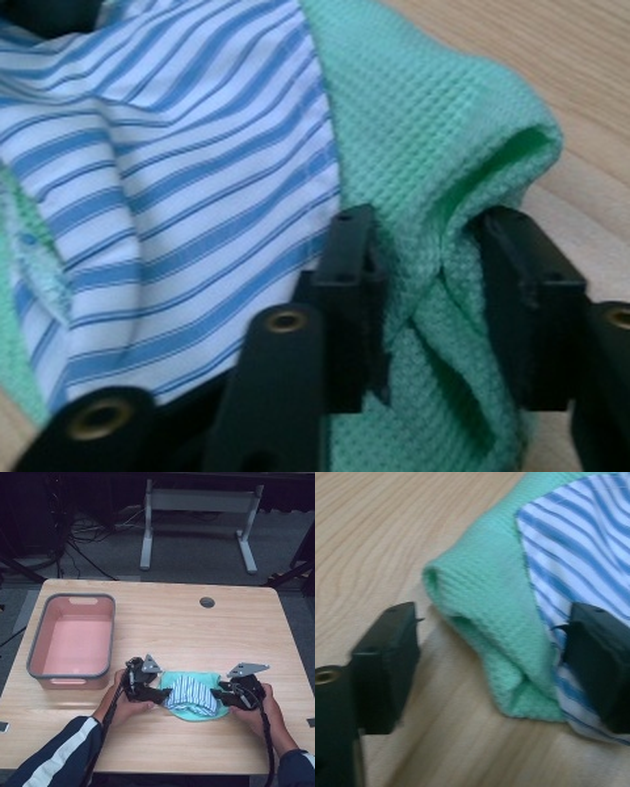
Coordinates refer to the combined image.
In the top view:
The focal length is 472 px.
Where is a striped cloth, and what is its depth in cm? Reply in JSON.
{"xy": [146, 156], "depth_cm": 9.8}
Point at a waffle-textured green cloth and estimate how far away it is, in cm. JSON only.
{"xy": [405, 115], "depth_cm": 9.3}
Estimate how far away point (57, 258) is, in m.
0.086
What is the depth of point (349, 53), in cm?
10.5
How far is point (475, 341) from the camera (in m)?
0.083
